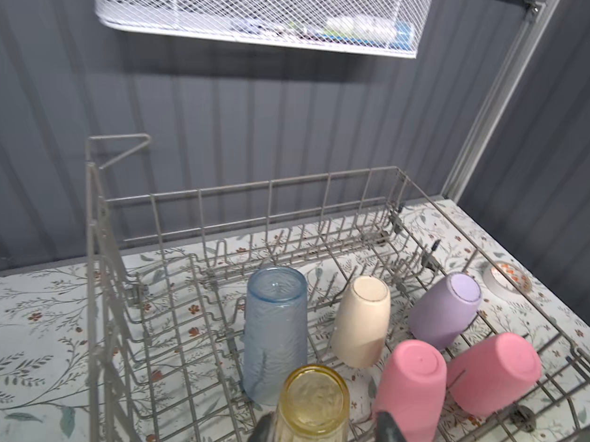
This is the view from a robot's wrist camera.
Which is positioned farther from the gripper's fingertips, the lavender cup near (441, 315) or the pink cup near (413, 382)?
(A) the pink cup
(B) the lavender cup
-> (B) the lavender cup
For lining up with the grey dish rack near (172, 413), which lateral direction is correct for the gripper?
(A) right
(B) left
-> (B) left
in the photo, does the lavender cup near (441, 315) have to go down or up to get to the grey dish rack near (172, 413)?
(A) up
(B) down
-> (B) down
Does the gripper undershoot the grey dish rack near (172, 413) with its fingertips when it advances 20 inches in its pointing direction?
(A) No
(B) Yes
-> (A) No
